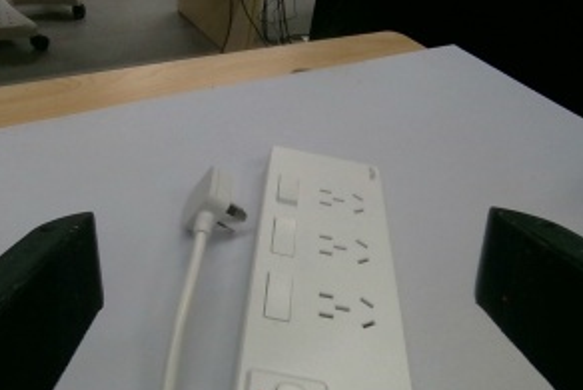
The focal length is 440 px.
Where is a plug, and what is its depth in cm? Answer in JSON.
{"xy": [212, 211], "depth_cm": 27.0}
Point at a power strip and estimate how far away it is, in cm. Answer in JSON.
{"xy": [322, 379], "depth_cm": 20.6}
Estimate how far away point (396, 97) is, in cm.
47.6
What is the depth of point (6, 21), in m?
1.56
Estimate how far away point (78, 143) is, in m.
0.34
